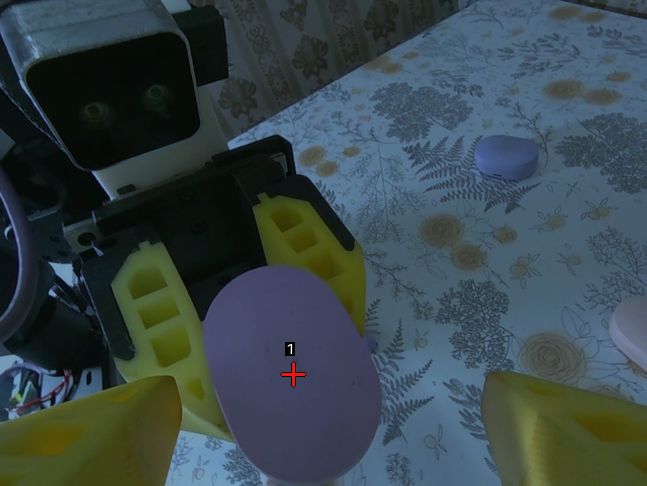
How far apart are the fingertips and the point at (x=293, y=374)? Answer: 1.2 cm
